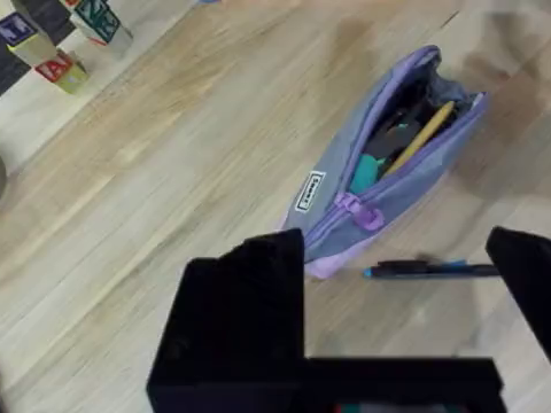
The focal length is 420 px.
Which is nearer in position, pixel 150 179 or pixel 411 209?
pixel 411 209

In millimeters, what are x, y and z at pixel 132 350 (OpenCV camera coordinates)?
(-140, 142, 419)

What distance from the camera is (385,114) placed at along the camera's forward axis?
1.297 feet

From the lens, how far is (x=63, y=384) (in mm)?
423

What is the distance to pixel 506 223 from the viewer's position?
38.8cm

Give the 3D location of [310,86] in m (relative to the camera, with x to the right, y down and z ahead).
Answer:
(0.038, -0.129, 0.450)

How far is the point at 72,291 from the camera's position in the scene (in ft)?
1.451

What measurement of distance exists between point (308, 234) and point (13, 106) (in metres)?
0.392

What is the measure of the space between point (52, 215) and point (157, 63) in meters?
0.203

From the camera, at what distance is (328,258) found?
1.239 feet

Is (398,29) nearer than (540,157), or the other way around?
(540,157)

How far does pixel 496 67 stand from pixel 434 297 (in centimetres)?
24.7

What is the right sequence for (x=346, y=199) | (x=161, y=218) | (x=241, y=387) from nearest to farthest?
(x=241, y=387), (x=346, y=199), (x=161, y=218)

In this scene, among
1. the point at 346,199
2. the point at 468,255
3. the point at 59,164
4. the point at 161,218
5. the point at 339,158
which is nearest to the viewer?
the point at 346,199

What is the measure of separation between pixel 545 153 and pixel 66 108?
0.515m

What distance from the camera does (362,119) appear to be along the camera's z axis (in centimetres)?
33.1

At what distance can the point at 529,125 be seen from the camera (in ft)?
1.327

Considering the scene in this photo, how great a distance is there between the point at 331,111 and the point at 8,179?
36.4cm

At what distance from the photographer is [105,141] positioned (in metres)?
0.475

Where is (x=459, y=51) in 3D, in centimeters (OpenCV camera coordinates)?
(19.5, -16.4, 43.2)

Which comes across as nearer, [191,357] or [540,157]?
[191,357]

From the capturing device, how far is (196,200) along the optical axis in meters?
0.443

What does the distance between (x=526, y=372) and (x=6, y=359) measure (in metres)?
0.501
